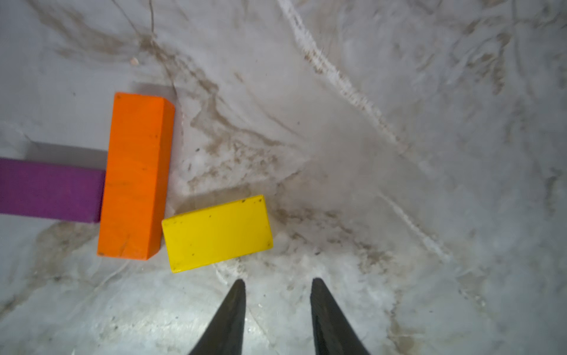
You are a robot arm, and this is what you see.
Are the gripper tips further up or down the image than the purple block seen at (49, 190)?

down

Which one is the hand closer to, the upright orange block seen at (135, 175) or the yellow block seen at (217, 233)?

the yellow block

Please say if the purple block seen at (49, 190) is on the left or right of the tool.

left

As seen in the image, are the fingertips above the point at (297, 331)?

yes

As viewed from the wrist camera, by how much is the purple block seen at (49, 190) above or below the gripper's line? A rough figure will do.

up: 0.03 meters

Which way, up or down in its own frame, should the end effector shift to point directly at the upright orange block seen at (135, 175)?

up

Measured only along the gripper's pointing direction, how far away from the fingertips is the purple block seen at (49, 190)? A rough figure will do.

0.03 meters

